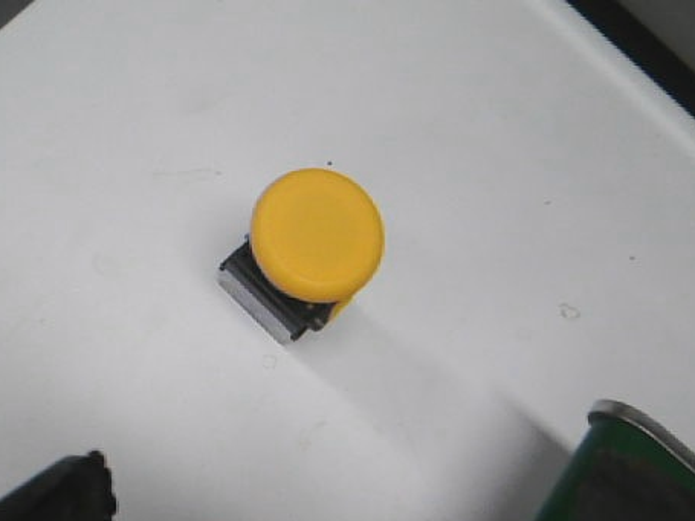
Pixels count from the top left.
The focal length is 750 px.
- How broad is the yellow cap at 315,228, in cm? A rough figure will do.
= 4
